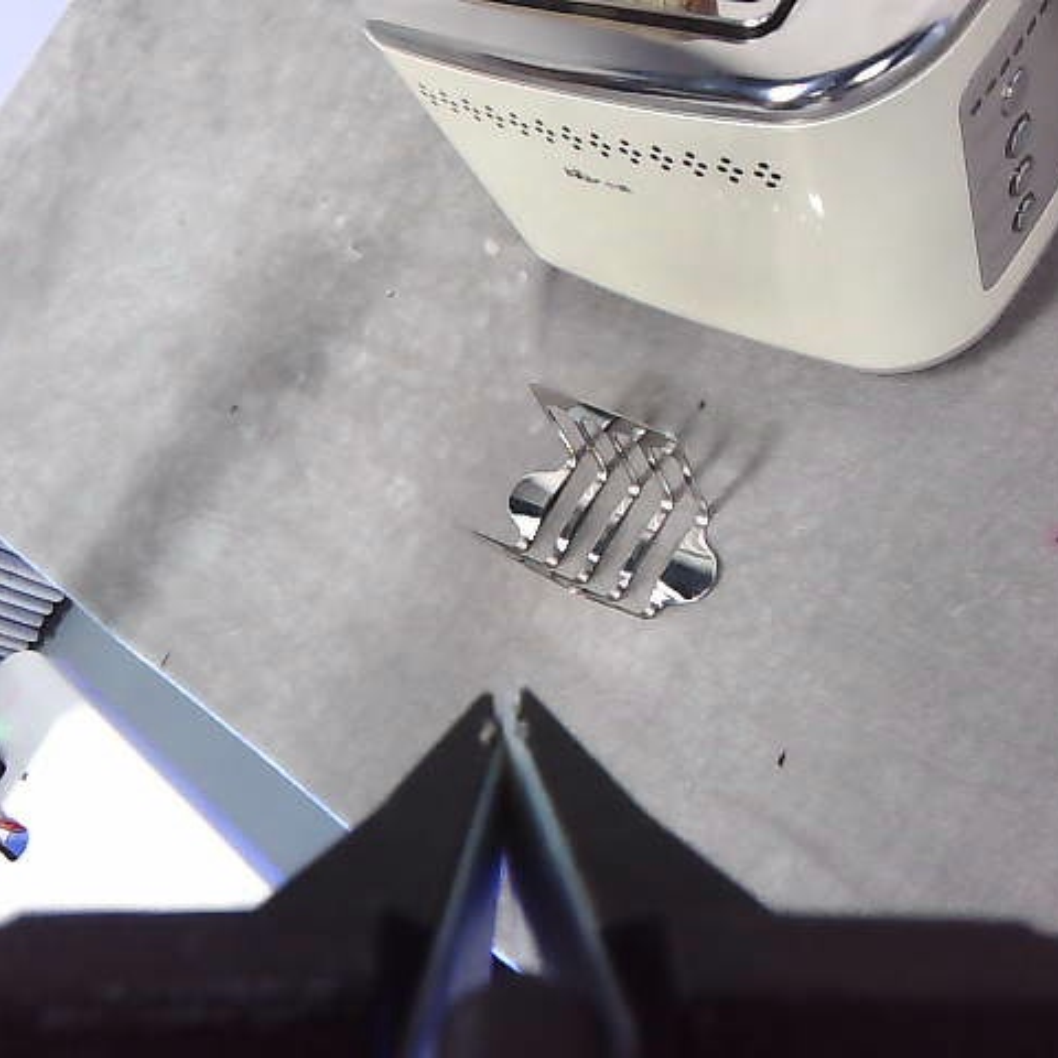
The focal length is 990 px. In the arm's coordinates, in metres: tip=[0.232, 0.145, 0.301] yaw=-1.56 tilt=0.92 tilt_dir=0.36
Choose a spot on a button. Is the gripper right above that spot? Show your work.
Button: at (1021, 133)
Where the gripper would land: (836, 948)
Error right in the image ≈ 0.108 m
Error up in the image ≈ 0.232 m
Image right, in the arm's axes = (cos(yaw), sin(yaw)) = (cos(-1.56), sin(-1.56)) = (0.011, -1.000)
Image up, in the arm's axes = (-sin(yaw), cos(yaw)) = (1.000, 0.011)
Move = error right × image right + error up × image up = 0.108 × (0.011, -1.000) + 0.232 × (1.000, 0.011) = (0.233, -0.105) m
Goal = tip + move = (0.232, 0.145) + (0.233, -0.105) = (0.465, 0.040) m
Length of the move = √(0.233² + (-0.105)²) = 0.256 m
Lined up (within 0.02 m)? 0.256 ≥ 0.02, so no
